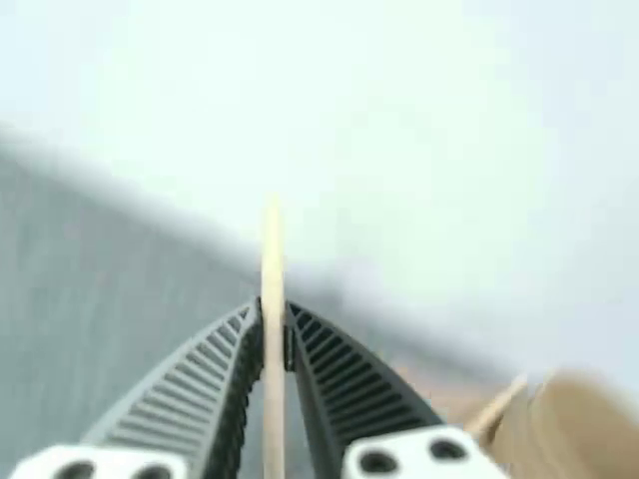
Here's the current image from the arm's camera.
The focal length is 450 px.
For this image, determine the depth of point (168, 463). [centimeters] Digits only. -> 7.0
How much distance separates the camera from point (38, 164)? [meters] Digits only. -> 0.431
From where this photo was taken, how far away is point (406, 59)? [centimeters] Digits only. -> 37.9
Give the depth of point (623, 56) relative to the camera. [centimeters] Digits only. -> 34.2
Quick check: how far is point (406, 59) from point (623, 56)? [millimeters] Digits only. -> 163
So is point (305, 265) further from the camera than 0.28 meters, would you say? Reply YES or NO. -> YES
